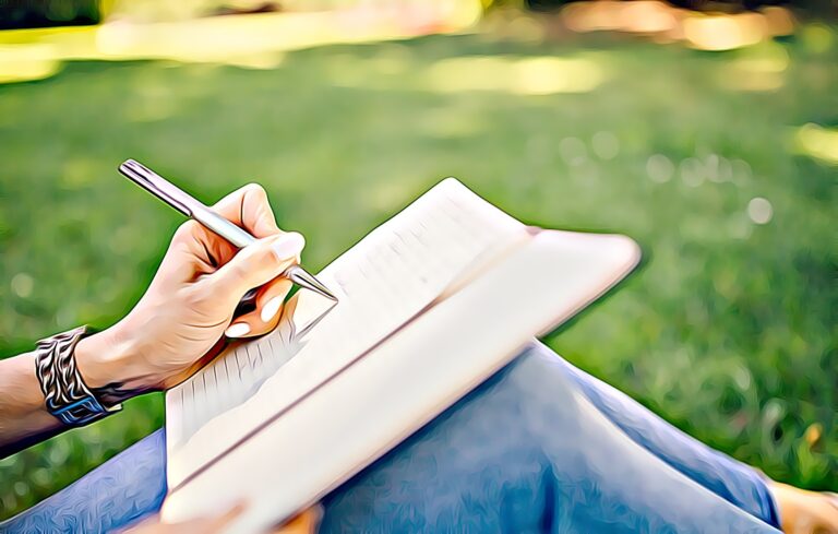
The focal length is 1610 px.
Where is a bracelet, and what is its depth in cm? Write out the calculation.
Location: (67, 380)
Opposite edges: (49, 336), (84, 424)
Size in the image = sqrt((84 - 49)**2 + (424 - 336)**2) = 95 px
Actual size ~ 4.9 cm
Depth = focal length * actual size / size in the image = 1610 * 4.9 / 95 = 83.0 cm
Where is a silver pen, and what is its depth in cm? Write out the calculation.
Location: (213, 225)
Opposite edges: (126, 162), (335, 299)
Size in the image = sqrt((335 - 126)**2 + (299 - 162)**2) = 250 px
Actual size ~ 13.3 cm
Depth = focal length * actual size / size in the image = 1610 * 13.3 / 250 = 85.7 cm
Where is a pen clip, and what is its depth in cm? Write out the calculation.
Location: (158, 187)
Opposite edges: (122, 163), (194, 210)
Size in the image = sqrt((194 - 122)**2 + (210 - 163)**2) = 86 px
Actual size ~ 4.6 cm
Depth = focal length * actual size / size in the image = 1610 * 4.6 / 86 = 86.1 cm
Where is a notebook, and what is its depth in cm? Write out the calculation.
Location: (375, 352)
Opposite edges: (163, 509), (624, 237)
Size in the image = sqrt((624 - 163)**2 + (509 - 237)**2) = 535 px
Actual size ~ 26.5 cm
Depth = focal length * actual size / size in the image = 1610 * 26.5 / 535 = 79.7 cm
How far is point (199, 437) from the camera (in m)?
0.80
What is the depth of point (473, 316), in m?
0.79
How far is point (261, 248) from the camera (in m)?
0.83
